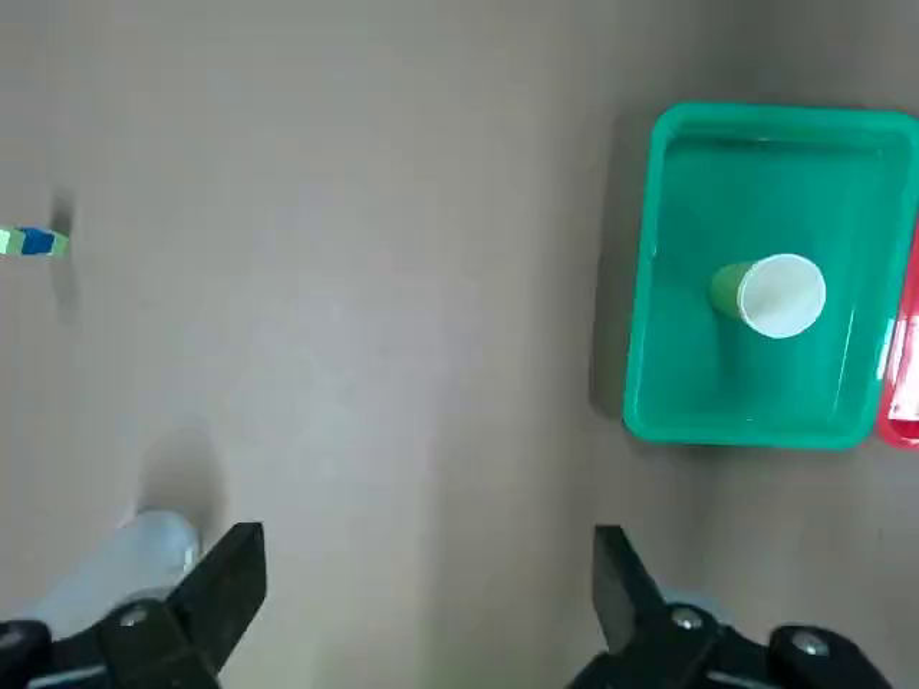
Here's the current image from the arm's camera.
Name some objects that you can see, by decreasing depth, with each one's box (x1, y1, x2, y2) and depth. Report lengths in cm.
1. green plastic tray: [623, 103, 919, 449], 55.1 cm
2. green and blue block: [0, 227, 69, 256], 50.7 cm
3. green paper cup: [709, 254, 826, 339], 48.1 cm

